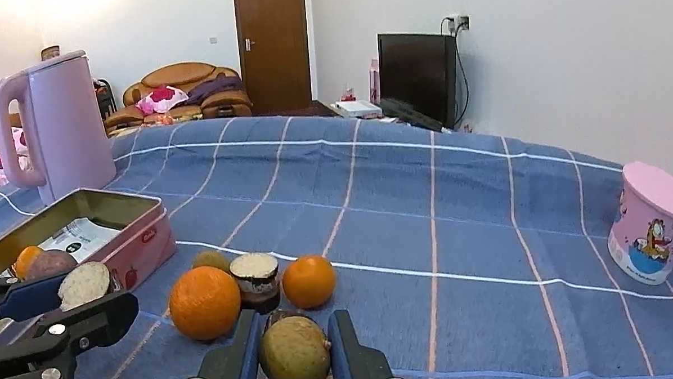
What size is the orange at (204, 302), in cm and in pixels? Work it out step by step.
True size ≈ 4.5 cm
Opposite edges: (204, 266), (204, 340)
Size in pixels = 340 - 266 = 74 px
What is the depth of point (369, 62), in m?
2.481
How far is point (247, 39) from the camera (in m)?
3.813
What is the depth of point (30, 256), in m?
0.250
